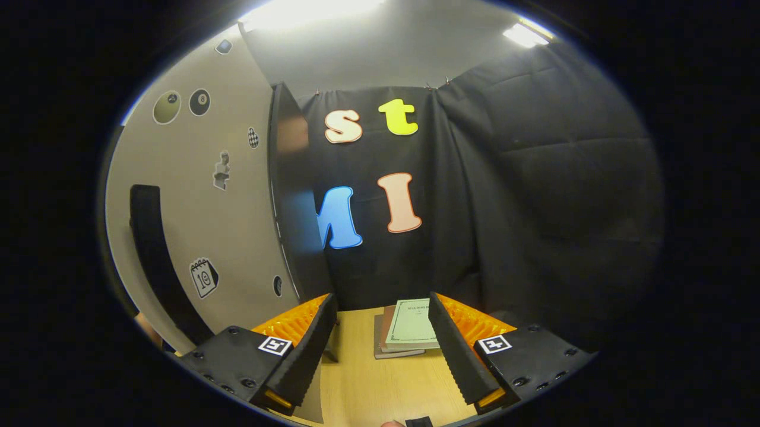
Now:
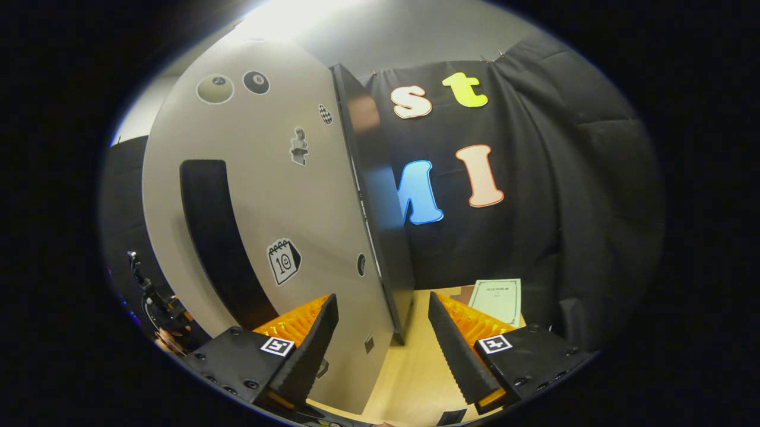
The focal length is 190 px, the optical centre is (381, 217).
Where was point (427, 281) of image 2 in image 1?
[349, 302]
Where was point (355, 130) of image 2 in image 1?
[280, 154]
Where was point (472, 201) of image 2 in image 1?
[391, 227]
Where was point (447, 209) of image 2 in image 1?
[366, 235]
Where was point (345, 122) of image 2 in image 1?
[272, 146]
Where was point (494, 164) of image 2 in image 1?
[414, 192]
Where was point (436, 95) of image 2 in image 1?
[369, 121]
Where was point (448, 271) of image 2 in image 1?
[370, 292]
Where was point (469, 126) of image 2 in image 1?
[395, 153]
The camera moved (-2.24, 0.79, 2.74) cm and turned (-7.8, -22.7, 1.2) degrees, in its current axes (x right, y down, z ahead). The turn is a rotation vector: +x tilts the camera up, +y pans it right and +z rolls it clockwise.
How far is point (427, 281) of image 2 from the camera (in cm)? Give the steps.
In image 1: (349, 302)
Lens distortion: too large to triangulate
Depth ~ 84.5 cm
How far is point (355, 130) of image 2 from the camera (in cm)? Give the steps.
In image 1: (280, 154)
Lens distortion: too large to triangulate
Depth ~ 34.8 cm
